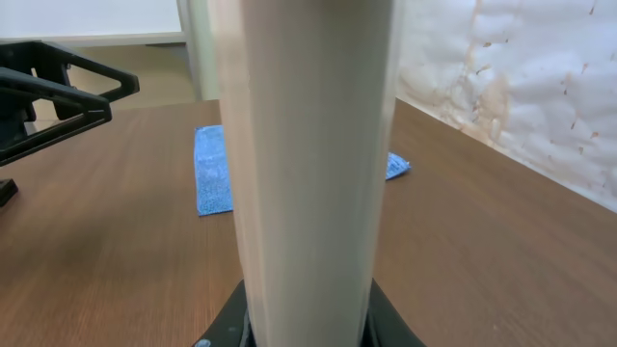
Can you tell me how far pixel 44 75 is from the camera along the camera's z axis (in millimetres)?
269

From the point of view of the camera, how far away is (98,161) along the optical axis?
53.8 cm

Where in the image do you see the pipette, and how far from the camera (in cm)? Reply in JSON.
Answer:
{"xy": [308, 165], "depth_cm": 5.3}

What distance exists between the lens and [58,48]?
0.270 metres

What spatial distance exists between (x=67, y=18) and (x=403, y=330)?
148.5cm

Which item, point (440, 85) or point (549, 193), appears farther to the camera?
point (440, 85)

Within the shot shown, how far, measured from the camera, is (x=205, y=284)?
304mm

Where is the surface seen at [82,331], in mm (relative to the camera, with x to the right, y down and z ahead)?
(-189, 131, 264)

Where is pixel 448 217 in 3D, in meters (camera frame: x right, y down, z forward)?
(0.174, 0.051, 0.385)

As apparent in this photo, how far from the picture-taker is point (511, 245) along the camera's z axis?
34.2 centimetres

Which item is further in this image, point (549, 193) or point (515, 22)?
point (515, 22)

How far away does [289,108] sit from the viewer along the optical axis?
0.162 ft

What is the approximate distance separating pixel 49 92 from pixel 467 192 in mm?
453

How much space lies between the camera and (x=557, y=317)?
0.873 feet

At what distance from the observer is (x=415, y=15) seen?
26.98 inches

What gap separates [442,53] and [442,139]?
0.614 feet

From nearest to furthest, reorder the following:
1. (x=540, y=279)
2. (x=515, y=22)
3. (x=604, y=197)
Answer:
1. (x=540, y=279)
2. (x=604, y=197)
3. (x=515, y=22)

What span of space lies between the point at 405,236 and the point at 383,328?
1.013 feet
